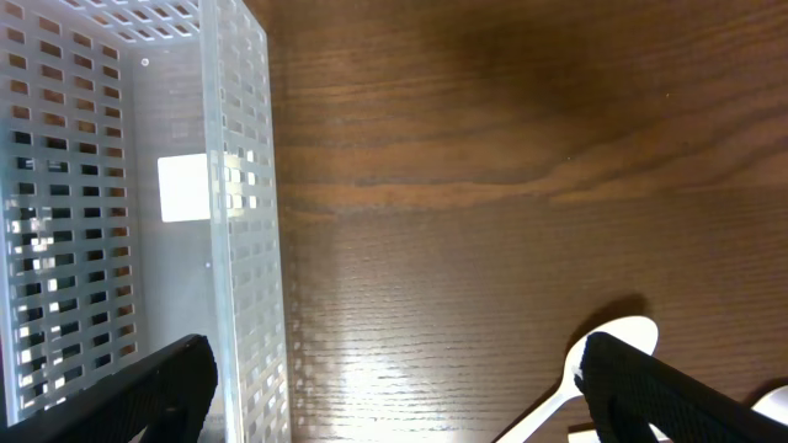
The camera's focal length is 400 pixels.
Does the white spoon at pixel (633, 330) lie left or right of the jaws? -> right
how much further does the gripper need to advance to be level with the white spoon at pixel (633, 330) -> The white spoon at pixel (633, 330) is 4.6 in ahead.
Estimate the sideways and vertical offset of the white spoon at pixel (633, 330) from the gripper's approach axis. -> In gripper coordinates, pointing the fingers straight at the white spoon at pixel (633, 330) calls for a shift of 5.7 in right and 3.5 in down.
